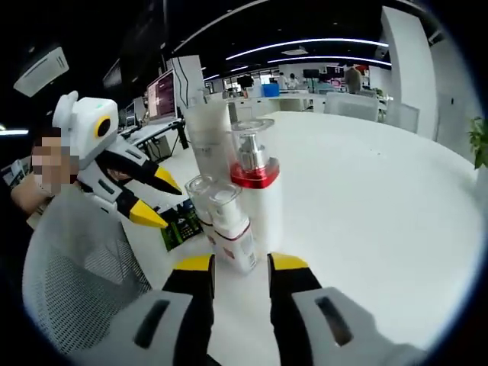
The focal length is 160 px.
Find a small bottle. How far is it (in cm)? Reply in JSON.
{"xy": [234, 239], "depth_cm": 13.6}
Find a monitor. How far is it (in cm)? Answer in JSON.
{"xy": [162, 97], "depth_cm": 61.6}
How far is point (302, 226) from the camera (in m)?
0.23
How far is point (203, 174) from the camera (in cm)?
16.7
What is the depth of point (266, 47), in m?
3.61
